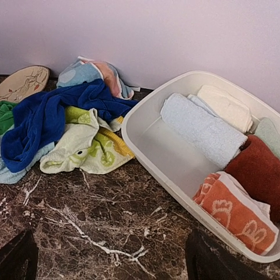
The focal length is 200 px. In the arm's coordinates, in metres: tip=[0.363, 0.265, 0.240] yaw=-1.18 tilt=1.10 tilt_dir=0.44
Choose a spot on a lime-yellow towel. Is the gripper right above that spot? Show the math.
Lime-yellow towel: at (84, 146)
Spot straight below the gripper: (128, 261)
Offset right in the picture ≈ -0.072 m
Offset up in the picture ≈ 0.201 m
Picture right, in the arm's axes = (cos(yaw), sin(yaw)) = (cos(-1.18), sin(-1.18)) = (0.381, -0.925)
Picture up, in the arm's axes = (-sin(yaw), cos(yaw)) = (0.925, 0.381)
Move = offset right × picture right + offset up × picture up = -0.072 × (0.381, -0.925) + 0.201 × (0.925, 0.381) = (0.158, 0.143) m
Target = tip + move = (0.363, 0.265) + (0.158, 0.143) = (0.521, 0.408) m
Length of the move = √(0.158² + 0.143²) = 0.213 m
Lined up (within 0.02 m)? 0.213 ≥ 0.02, so no
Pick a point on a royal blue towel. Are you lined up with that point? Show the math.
Royal blue towel: at (43, 122)
Spot straight below the gripper: (128, 261)
Offset right in the picture ≈ -0.155 m
Offset up in the picture ≈ 0.248 m
Picture right, in the arm's axes = (cos(yaw), sin(yaw)) = (cos(-1.18), sin(-1.18)) = (0.381, -0.925)
Picture up, in the arm's axes = (-sin(yaw), cos(yaw)) = (0.925, 0.381)
Move = offset right × picture right + offset up × picture up = -0.155 × (0.381, -0.925) + 0.248 × (0.925, 0.381) = (0.170, 0.238) m
Target = tip + move = (0.363, 0.265) + (0.170, 0.238) = (0.533, 0.503) m
Length of the move = √(0.170² + 0.238²) = 0.292 m
Lined up (within 0.02 m)? 0.292 ≥ 0.02, so no
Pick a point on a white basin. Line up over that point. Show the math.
White basin: at (131, 125)
Spot straight below the gripper: (128, 261)
Offset right in the picture ≈ 0.017 m
Offset up in the picture ≈ 0.217 m
Picture right, in the arm's axes = (cos(yaw), sin(yaw)) = (cos(-1.18), sin(-1.18)) = (0.381, -0.925)
Picture up, in the arm's axes = (-sin(yaw), cos(yaw)) = (0.925, 0.381)
Move = offset right × picture right + offset up × picture up = 0.017 × (0.381, -0.925) + 0.217 × (0.925, 0.381) = (0.207, 0.067) m
Target = tip + move = (0.363, 0.265) + (0.207, 0.067) = (0.570, 0.332) m
Length of the move = √(0.207² + 0.067²) = 0.218 m
Lined up before the move (within 0.02 m)? 0.218 ≥ 0.02, so no
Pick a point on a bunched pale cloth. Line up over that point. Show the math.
Bunched pale cloth: at (93, 72)
Spot straight below the gripper: (128, 261)
Offset right in the picture ≈ -0.057 m
Offset up in the picture ≈ 0.369 m
Picture right, in the arm's axes = (cos(yaw), sin(yaw)) = (cos(-1.18), sin(-1.18)) = (0.381, -0.925)
Picture up, in the arm's axes = (-sin(yaw), cos(yaw)) = (0.925, 0.381)
Move = offset right × picture right + offset up × picture up = -0.057 × (0.381, -0.925) + 0.369 × (0.925, 0.381) = (0.320, 0.193) m
Target = tip + move = (0.363, 0.265) + (0.320, 0.193) = (0.683, 0.458) m
Length of the move = √(0.320² + 0.193²) = 0.374 m
Lined up before the move (within 0.02 m)? 0.374 ≥ 0.02, so no
